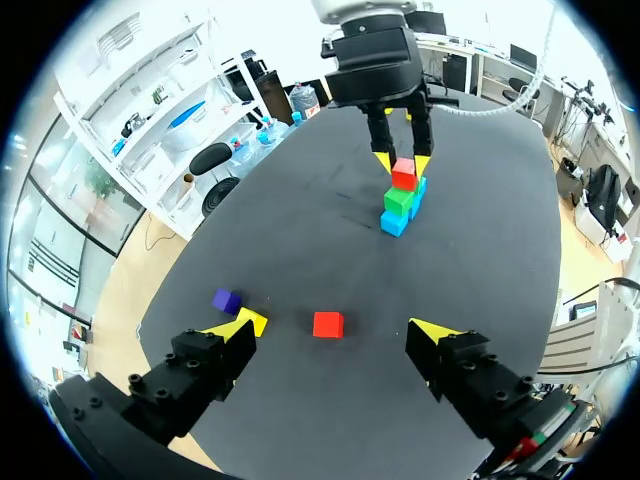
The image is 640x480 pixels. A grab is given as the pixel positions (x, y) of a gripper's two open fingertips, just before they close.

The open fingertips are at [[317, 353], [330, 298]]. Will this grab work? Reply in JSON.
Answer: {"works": true}

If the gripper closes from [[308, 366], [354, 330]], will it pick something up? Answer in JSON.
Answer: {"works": false, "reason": "slips"}

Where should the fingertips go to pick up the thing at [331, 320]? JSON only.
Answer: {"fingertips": [[310, 326], [351, 326]]}

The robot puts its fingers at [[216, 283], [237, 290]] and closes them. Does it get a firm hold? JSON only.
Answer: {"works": false, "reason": "slips"}

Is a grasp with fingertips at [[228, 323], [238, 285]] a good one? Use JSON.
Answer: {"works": true}

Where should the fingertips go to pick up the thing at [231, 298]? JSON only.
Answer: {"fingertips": [[215, 311], [247, 293]]}

